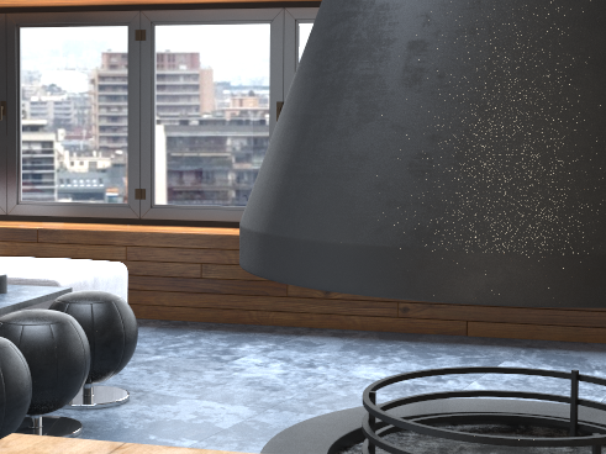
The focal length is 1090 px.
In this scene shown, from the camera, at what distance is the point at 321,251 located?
196 centimetres

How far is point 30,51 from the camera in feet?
23.8

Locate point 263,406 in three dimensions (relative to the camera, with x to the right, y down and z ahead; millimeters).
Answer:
(-163, 743, 4566)

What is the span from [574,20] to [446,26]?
22 cm

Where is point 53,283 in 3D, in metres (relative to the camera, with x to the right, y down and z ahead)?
(-1.17, 0.26, 5.17)

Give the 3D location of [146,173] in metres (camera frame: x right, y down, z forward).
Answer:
(-1.01, -0.35, 7.10)

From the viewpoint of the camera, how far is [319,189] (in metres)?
2.00

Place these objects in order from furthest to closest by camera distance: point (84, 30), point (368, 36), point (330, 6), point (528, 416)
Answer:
point (84, 30), point (528, 416), point (330, 6), point (368, 36)

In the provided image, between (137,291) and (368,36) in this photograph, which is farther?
(137,291)

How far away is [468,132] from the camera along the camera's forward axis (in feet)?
6.10

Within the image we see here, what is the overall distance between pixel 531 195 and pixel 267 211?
1.81 feet

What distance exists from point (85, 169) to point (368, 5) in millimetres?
5392

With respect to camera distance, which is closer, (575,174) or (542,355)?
(575,174)

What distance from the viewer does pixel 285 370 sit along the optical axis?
5.26 m

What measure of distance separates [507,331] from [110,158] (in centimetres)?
282

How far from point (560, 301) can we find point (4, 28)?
6.16 m

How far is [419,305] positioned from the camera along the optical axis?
20.5ft

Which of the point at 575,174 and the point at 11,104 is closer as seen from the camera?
the point at 575,174

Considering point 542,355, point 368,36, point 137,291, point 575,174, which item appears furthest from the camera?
point 137,291

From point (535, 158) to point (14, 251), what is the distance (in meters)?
5.51

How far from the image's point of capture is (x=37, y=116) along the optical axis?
23.9 feet

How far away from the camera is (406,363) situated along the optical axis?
5446 mm

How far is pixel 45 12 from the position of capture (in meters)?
7.19
